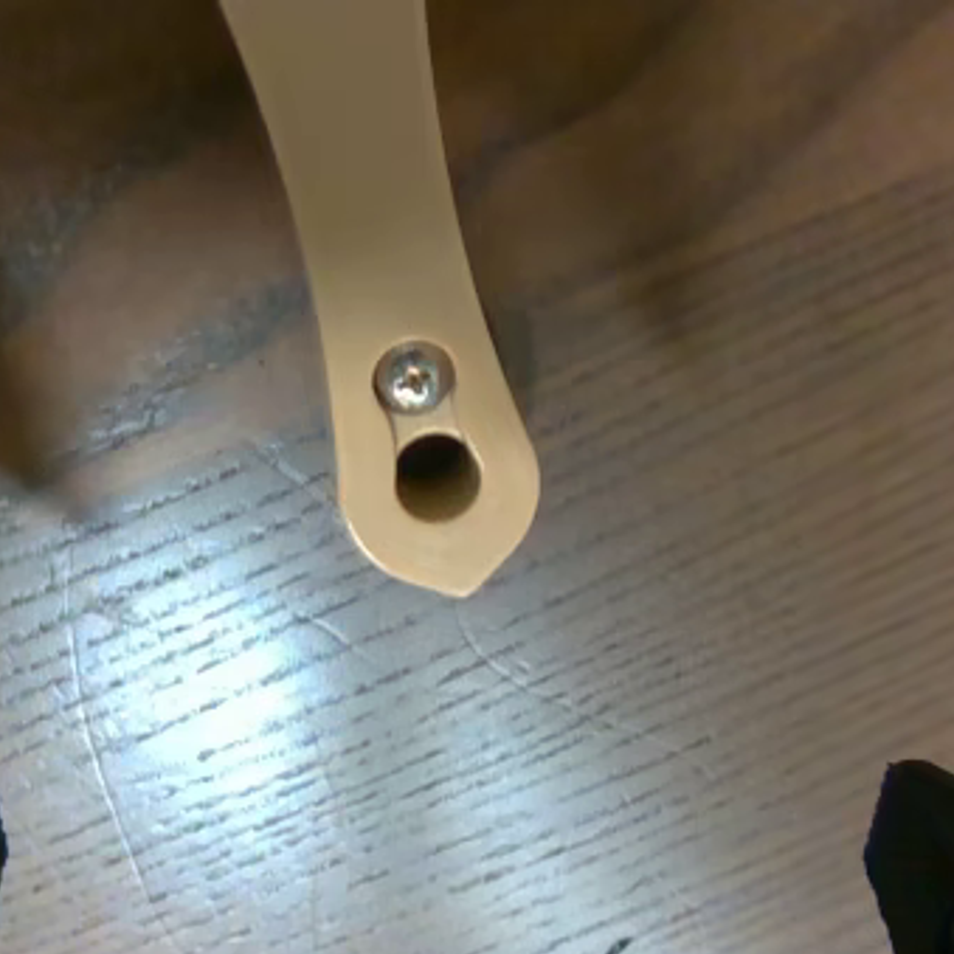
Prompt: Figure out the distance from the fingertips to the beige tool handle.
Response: approximately 4.2 centimeters

